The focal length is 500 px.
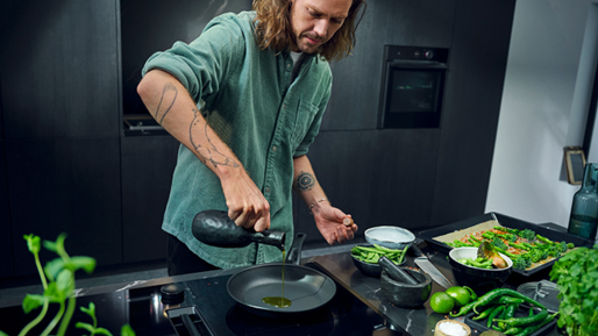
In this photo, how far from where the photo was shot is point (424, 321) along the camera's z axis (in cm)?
121

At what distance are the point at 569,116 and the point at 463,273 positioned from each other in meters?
3.05

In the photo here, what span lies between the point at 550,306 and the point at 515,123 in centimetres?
328

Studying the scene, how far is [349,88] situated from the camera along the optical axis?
3648 mm

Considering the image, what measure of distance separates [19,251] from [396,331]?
257cm

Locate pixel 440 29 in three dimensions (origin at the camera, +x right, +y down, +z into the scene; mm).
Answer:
(1072, -1050, 3853)

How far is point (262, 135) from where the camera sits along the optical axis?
5.17 ft

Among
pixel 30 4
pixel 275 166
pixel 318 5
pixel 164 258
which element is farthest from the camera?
pixel 164 258

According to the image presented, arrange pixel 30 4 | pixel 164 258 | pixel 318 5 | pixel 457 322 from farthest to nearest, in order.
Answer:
pixel 164 258, pixel 30 4, pixel 318 5, pixel 457 322

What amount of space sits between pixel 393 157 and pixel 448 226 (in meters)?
2.11

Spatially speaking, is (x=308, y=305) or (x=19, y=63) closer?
(x=308, y=305)

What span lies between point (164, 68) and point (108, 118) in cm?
193

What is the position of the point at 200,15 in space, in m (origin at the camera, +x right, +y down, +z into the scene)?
(-0.68, -1.06, 3.52)

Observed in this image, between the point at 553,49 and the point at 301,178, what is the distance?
312 centimetres

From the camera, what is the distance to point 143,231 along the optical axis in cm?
320

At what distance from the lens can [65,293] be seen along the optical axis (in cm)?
48

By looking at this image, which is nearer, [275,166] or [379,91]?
[275,166]

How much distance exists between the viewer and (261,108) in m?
1.54

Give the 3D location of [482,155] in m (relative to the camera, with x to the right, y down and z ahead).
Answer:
(1.58, -0.11, 4.36)

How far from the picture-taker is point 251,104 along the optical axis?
1487 mm

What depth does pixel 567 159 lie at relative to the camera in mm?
3879

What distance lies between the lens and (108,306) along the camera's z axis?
1.17 m

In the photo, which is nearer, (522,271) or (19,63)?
(522,271)
